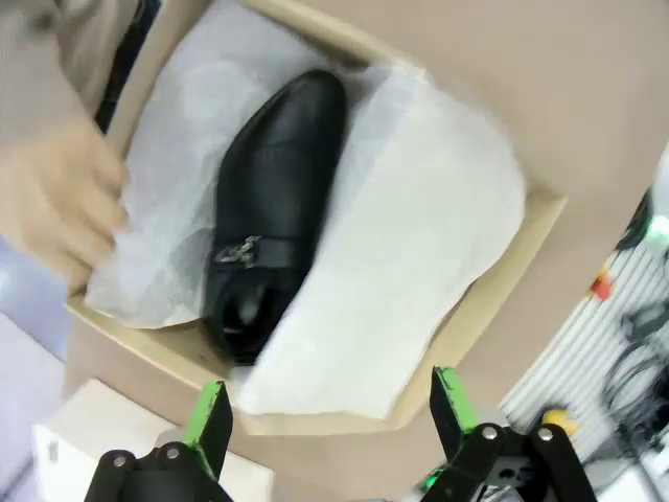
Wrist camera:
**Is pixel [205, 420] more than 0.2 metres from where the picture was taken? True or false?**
False

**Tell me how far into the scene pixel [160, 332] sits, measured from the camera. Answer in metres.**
0.377 metres

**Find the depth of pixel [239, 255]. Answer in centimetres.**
31.5 centimetres

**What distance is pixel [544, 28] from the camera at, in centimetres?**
32.4 centimetres

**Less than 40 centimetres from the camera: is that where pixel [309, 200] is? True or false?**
True

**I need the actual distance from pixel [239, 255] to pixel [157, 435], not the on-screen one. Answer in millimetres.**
361 millimetres

